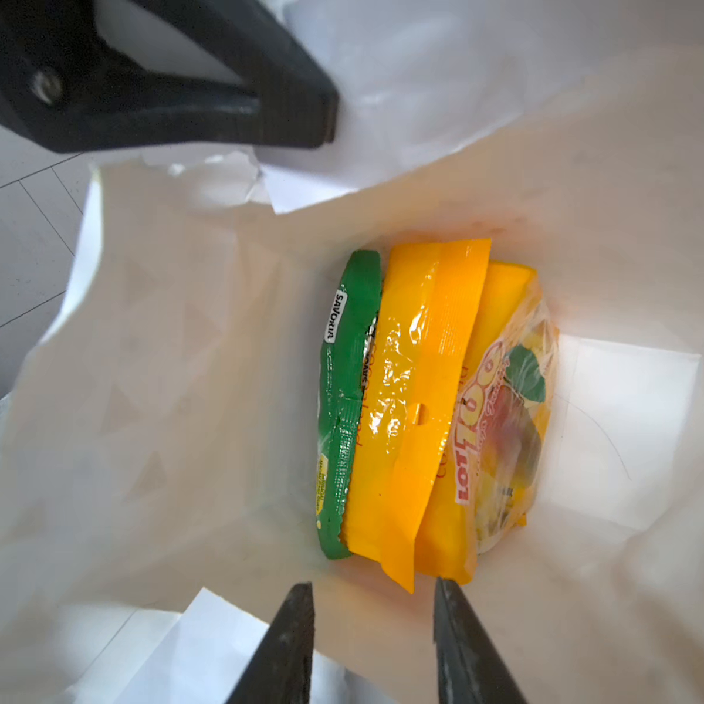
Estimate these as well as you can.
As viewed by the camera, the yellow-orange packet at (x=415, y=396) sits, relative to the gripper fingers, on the right.
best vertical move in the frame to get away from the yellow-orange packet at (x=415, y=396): down
